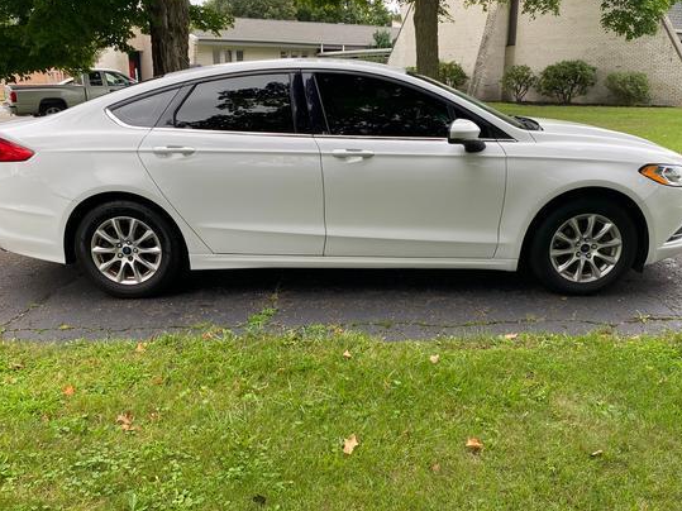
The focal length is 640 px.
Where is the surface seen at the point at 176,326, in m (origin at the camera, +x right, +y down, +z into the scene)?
(-1.09, 0.47, 4.27)

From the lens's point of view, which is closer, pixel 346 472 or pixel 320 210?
pixel 346 472

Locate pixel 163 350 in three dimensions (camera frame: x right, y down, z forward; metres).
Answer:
(-1.04, 0.56, 3.80)

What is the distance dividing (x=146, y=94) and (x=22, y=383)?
2283 mm

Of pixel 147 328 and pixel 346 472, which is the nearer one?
pixel 346 472

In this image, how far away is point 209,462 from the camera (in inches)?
108

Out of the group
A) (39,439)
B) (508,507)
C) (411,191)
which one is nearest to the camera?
(508,507)

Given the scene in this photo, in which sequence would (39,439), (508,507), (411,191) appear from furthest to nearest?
1. (411,191)
2. (39,439)
3. (508,507)

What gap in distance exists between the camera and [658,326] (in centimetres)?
420

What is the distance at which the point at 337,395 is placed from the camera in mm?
3271

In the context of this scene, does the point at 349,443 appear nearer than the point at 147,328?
Yes

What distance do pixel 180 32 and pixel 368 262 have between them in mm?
7663

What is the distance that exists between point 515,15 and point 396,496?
30.6m

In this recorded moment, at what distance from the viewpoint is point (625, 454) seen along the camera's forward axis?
9.15 feet

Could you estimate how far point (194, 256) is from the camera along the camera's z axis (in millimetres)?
4693

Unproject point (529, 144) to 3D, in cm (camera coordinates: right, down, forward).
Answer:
(133, -78, 453)

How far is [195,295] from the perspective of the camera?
16.0 ft

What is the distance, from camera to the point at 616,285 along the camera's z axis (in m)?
5.04

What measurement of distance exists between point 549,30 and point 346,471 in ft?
95.1

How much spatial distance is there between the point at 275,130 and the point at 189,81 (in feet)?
2.48

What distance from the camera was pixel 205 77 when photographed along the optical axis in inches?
185

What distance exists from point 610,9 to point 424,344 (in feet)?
83.3

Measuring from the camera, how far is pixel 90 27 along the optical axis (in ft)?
32.1
